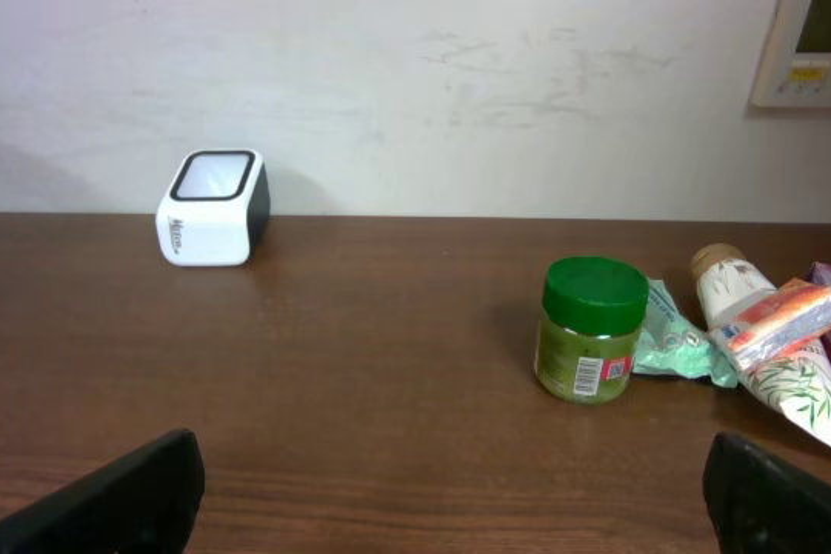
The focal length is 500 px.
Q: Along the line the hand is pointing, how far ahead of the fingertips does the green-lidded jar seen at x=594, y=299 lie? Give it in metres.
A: ~0.203 metres
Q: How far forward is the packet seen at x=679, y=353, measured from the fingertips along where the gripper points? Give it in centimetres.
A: ~22.5 centimetres
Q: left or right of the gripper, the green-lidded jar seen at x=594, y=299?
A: Right
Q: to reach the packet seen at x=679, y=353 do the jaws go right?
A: Yes
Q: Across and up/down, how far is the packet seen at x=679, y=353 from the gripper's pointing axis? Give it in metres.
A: Right 0.161 metres, then down 0.123 metres
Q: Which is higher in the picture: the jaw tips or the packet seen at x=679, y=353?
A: The packet seen at x=679, y=353
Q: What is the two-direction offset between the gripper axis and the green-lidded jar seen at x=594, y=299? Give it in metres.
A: Right 0.089 metres, then down 0.070 metres
